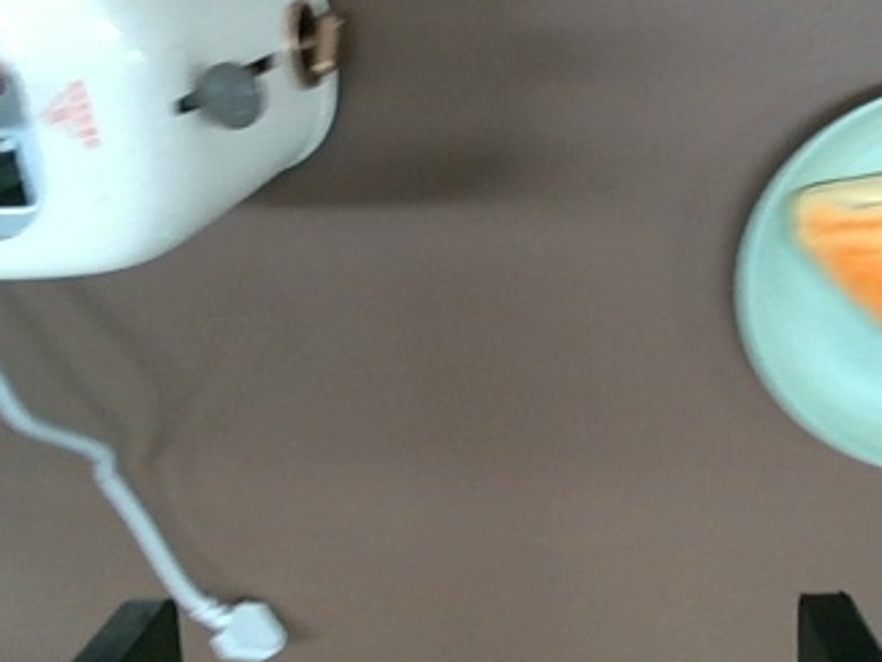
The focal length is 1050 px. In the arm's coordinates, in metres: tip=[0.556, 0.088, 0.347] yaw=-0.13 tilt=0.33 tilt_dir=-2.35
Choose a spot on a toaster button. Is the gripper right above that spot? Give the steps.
Toaster button: at (234, 93)
Spot straight below the gripper: (700, 54)
Offset right in the picture ~ -0.149 m
Offset up in the picture ~ 0.016 m (measured parallel to the ground, though from here the point appears below the landing spot)
Picture right, in the arm's axes = (cos(yaw), sin(yaw)) = (cos(-0.13), sin(-0.13)) = (0.992, -0.130)
Picture up, in the arm's axes = (-sin(yaw), cos(yaw)) = (0.130, 0.992)
Move = offset right * picture right + offset up * picture up = -0.149 * (0.992, -0.130) + 0.016 * (0.130, 0.992) = (-0.146, 0.035) m
Goal = tip + move = (0.556, 0.088) + (-0.146, 0.035) = (0.410, 0.123) m
Distance to move = sqrt((-0.146)**2 + 0.035**2) = 0.150 m
Lined up (within 0.02 m)? 0.150 >= 0.02, so no
